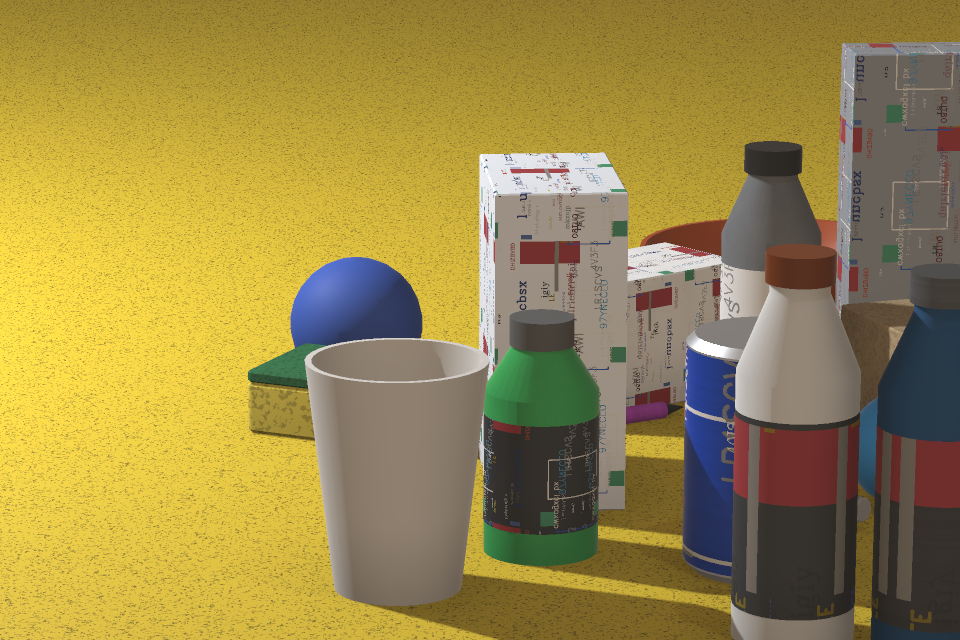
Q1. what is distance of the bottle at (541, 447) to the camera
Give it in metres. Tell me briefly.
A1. 1.6 m from the camera.

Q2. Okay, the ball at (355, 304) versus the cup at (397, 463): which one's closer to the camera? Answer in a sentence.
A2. The cup is in front.

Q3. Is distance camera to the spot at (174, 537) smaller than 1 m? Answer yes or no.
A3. No.

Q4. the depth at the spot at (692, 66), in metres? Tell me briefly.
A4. Depth: 3.0 m.

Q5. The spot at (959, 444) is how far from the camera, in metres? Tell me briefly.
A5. Estimated at 1.5 m.

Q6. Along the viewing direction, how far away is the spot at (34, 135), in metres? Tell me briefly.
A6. About 2.7 m from the camera.

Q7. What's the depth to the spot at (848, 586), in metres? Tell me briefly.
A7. About 1.5 m.

